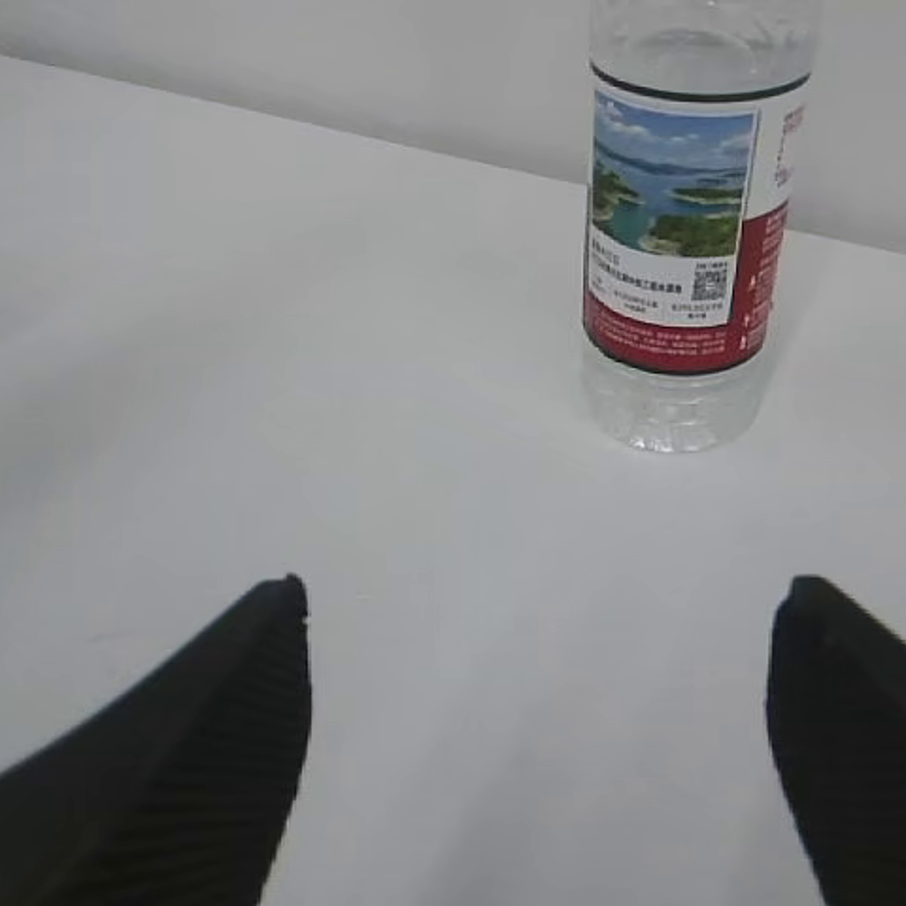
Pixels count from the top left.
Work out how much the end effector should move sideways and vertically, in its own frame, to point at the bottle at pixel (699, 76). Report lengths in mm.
Right: 47 millimeters, up: 54 millimeters.
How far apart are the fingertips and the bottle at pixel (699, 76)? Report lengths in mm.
172 millimeters.
